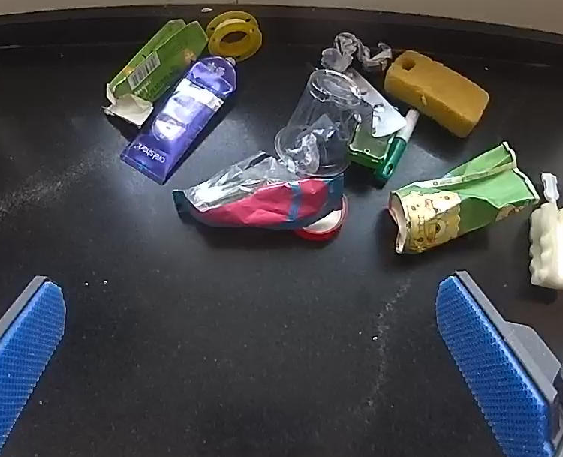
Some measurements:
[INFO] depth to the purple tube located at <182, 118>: 41 centimetres
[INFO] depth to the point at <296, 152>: 39 centimetres
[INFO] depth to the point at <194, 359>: 35 centimetres
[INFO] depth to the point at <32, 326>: 10 centimetres
